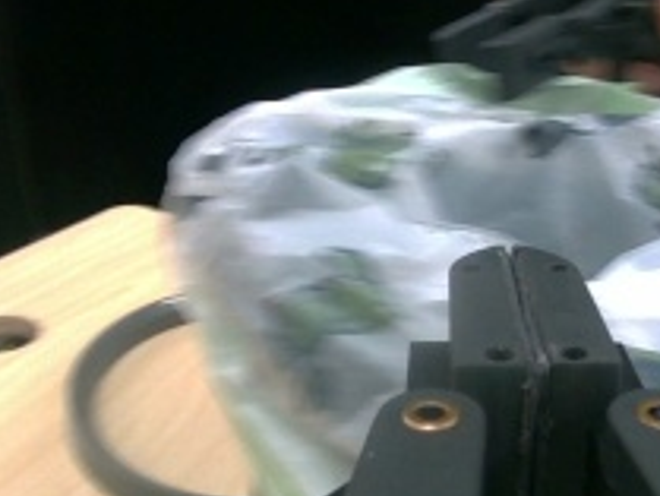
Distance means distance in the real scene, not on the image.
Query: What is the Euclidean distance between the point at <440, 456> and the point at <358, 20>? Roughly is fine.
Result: 131 cm
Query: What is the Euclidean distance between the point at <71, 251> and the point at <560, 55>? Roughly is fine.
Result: 54 cm
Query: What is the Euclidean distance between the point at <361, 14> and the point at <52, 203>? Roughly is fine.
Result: 87 cm
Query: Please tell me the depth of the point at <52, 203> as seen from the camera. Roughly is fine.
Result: 170 cm
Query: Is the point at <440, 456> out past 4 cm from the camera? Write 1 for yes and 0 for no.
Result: 1
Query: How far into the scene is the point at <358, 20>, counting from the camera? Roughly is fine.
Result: 129 cm
